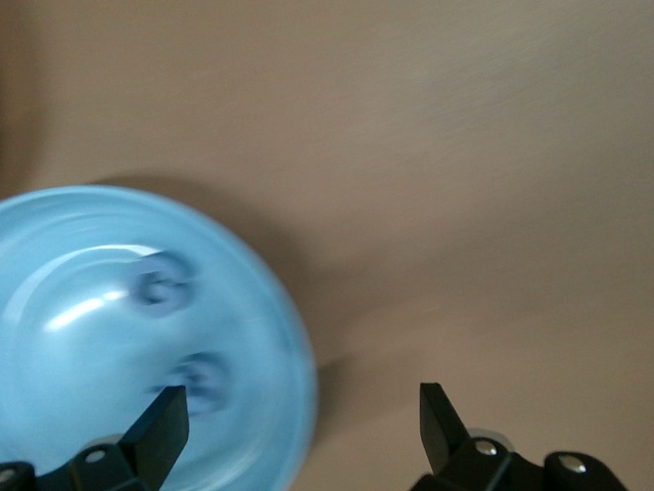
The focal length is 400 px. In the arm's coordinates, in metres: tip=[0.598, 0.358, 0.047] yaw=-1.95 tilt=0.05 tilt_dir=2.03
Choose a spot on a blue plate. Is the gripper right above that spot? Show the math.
Blue plate: at (133, 297)
Going straight down, the gripper lands at: (311, 344)
Gap right in the picture ≈ -0.088 m
Gap up in the picture ≈ 0.031 m
Picture right, in the arm's axes = (cos(yaw), sin(yaw)) = (cos(-1.95), sin(-1.95)) = (-0.370, -0.929)
Picture up, in the arm's axes = (-sin(yaw), cos(yaw)) = (0.929, -0.370)
Move = gap right × picture right + gap up × picture up = -0.088 × (-0.370, -0.929) + 0.031 × (0.929, -0.370) = (0.061, 0.070) m
Target = tip + move = (0.598, 0.358) + (0.061, 0.070) = (0.659, 0.428) m
Distance to move = √(0.061² + 0.070²) = 0.093 m
Lined up (within 0.02 m)? 0.093 ≥ 0.02, so no
